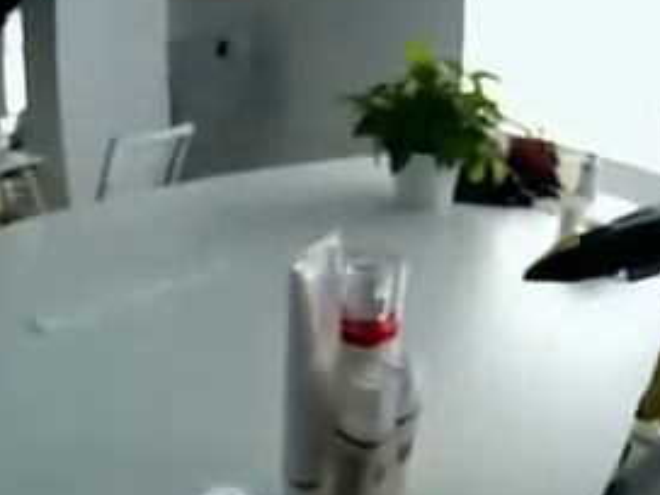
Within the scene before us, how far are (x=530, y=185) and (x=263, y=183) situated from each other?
2.445 feet

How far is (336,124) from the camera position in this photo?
2911 mm

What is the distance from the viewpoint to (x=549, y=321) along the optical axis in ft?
2.103

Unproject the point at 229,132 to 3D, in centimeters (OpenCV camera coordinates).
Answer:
(-63.4, -77.4, 329.7)

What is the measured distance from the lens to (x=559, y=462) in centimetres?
37.3

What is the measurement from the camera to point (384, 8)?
2559mm

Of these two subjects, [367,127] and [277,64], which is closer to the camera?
[367,127]

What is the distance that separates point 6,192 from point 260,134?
1.960m

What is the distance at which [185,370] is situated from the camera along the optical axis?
1.562 feet

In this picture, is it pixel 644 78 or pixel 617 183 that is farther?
pixel 617 183

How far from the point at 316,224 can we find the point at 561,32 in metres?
1.876

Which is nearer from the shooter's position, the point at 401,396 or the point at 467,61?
the point at 401,396

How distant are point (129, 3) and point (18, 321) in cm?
253.7

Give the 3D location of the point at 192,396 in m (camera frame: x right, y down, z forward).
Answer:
(-0.123, 0.132, 0.435)

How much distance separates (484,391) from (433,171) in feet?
2.326

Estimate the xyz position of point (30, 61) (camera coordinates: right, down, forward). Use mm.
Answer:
(-1633, -1171, 2471)

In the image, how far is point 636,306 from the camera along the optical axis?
2.402ft

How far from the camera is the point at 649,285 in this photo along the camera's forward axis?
84.4 cm

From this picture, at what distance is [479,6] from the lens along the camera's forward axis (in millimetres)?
2295

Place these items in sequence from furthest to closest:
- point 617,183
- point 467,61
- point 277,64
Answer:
point 277,64, point 467,61, point 617,183

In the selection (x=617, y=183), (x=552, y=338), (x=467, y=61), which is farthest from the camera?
(x=467, y=61)

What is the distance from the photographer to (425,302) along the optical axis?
26.12 inches

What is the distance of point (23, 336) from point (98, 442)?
0.246 meters
